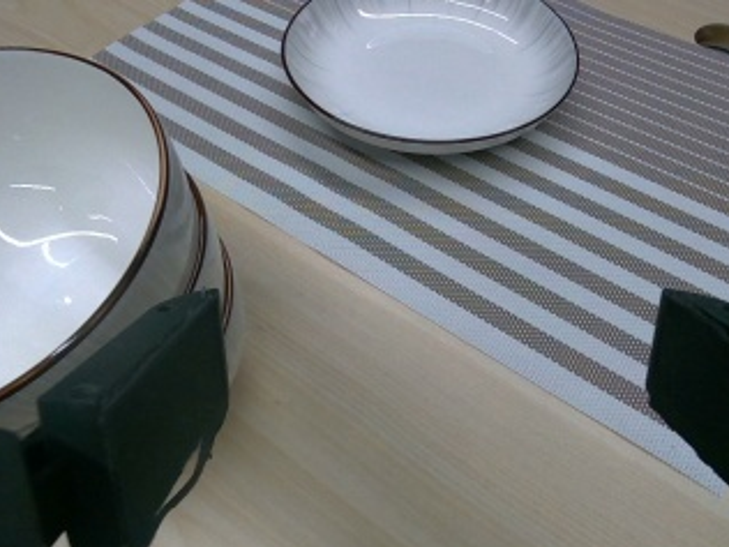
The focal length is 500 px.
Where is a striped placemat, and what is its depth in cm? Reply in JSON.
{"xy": [529, 236], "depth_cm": 26.9}
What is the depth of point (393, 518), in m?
0.20
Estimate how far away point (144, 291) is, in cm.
12.0
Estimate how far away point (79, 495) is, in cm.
6.0
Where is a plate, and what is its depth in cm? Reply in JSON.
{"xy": [432, 75], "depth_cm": 33.1}
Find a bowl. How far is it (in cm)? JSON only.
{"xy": [58, 234], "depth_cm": 16.6}
